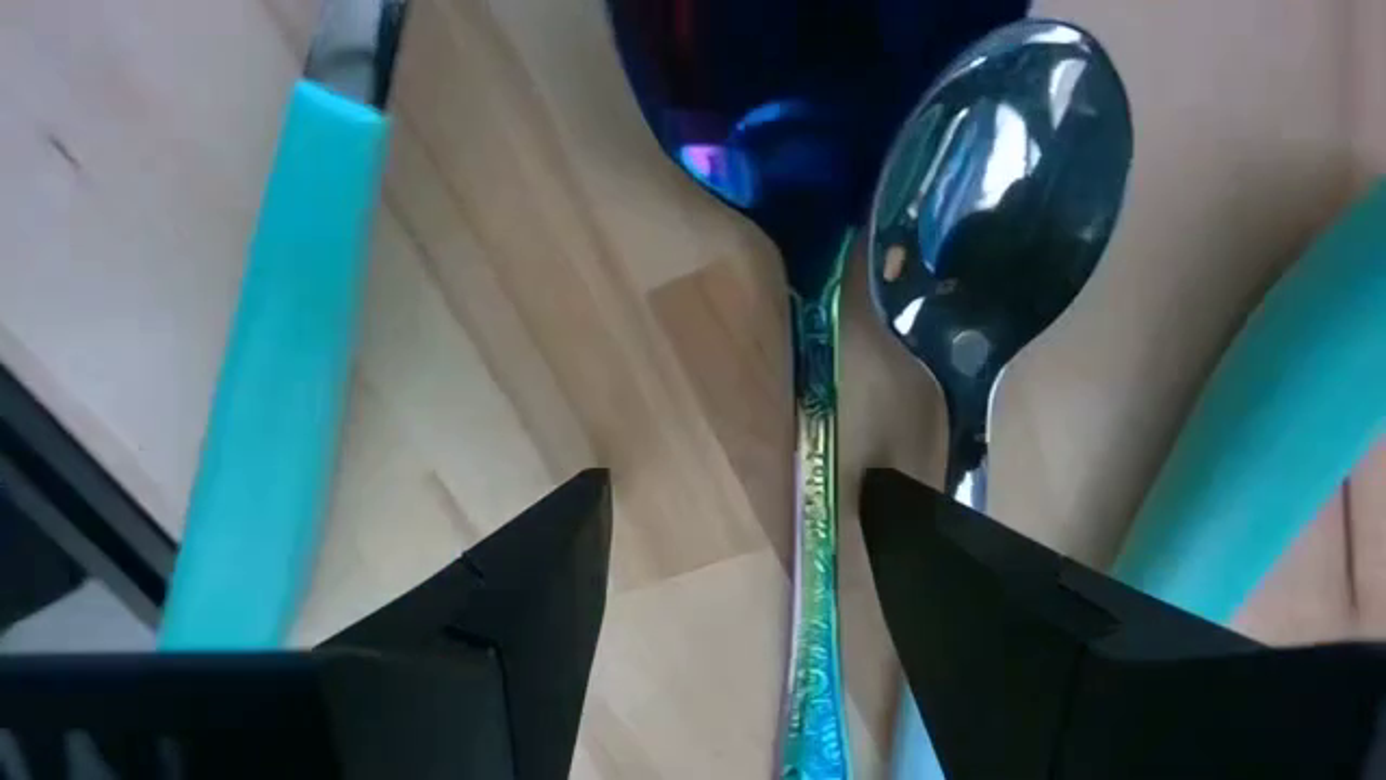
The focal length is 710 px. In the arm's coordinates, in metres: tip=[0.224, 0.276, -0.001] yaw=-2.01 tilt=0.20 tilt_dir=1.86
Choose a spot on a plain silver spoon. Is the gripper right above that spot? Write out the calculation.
Plain silver spoon: at (986, 196)
Spot straight below the gripper: (759, 510)
Gap right in the image ≈ 0.023 m
Gap up in the image ≈ 0.050 m
Image right, in the arm's axes = (cos(yaw), sin(yaw)) = (cos(-2.01), sin(-2.01)) = (-0.425, -0.905)
Image up, in the arm's axes = (-sin(yaw), cos(yaw)) = (0.905, -0.425)
Move = gap right × image right + gap up × image up = 0.023 × (-0.425, -0.905) + 0.050 × (0.905, -0.425) = (0.035, -0.042) m
Goal = tip + move = (0.224, 0.276) + (0.035, -0.042) = (0.259, 0.234) m
Distance to move = √(0.035² + (-0.042)²) = 0.055 m
Lined up (within 0.02 m)? 0.055 ≥ 0.02, so no
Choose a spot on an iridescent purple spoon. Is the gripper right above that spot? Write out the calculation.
Iridescent purple spoon: at (806, 391)
Spot straight below the gripper: (759, 510)
Gap right in the image ≈ 0.005 m
Gap up in the image ≈ 0.022 m
Image right, in the arm's axes = (cos(yaw), sin(yaw)) = (cos(-2.01), sin(-2.01)) = (-0.425, -0.905)
Image up, in the arm's axes = (-sin(yaw), cos(yaw)) = (0.905, -0.425)
Move = gap right × image right + gap up × image up = 0.005 × (-0.425, -0.905) + 0.022 × (0.905, -0.425) = (0.018, -0.014) m
Goal = tip + move = (0.224, 0.276) + (0.018, -0.014) = (0.242, 0.262) m
Distance to move = √(0.018² + (-0.014)²) = 0.023 m
Lined up (within 0.02 m)? 0.023 ≥ 0.02, so no
